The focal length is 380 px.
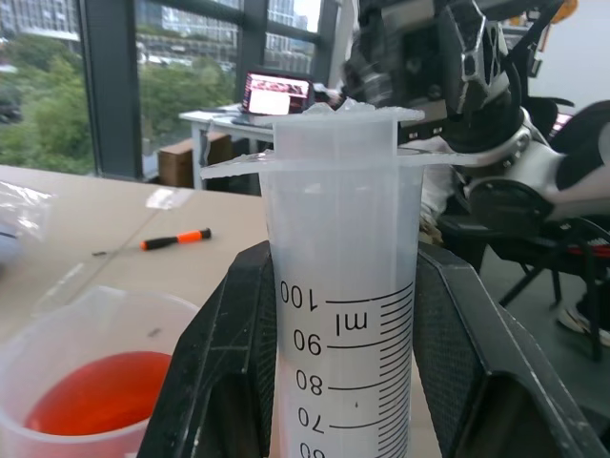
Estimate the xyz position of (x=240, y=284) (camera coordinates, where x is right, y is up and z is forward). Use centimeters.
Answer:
(-1.3, -1.1, 7.6)

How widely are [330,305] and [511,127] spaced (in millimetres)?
263

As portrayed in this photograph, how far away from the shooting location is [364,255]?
0.074m

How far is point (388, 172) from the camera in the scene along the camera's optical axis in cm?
7.2

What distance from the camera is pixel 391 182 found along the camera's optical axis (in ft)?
0.240

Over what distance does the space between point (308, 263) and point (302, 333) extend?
0.016 m

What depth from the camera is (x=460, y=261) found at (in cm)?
8.2

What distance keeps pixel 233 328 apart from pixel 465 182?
31.9cm

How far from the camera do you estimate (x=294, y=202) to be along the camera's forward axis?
0.249ft

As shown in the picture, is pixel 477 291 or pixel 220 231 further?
pixel 220 231

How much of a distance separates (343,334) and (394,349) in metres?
0.013

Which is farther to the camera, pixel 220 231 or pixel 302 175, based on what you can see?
pixel 220 231

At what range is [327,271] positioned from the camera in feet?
0.248

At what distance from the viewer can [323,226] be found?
2.92 inches

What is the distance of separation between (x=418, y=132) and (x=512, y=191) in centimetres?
15.1

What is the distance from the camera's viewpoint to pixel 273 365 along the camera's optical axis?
0.259ft

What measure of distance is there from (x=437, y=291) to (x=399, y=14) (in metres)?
0.124

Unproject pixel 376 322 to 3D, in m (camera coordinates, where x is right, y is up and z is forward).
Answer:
(0.015, -0.019, 0.078)

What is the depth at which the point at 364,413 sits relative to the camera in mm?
83

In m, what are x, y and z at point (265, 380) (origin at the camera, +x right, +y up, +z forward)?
(-0.007, -0.027, 0.068)
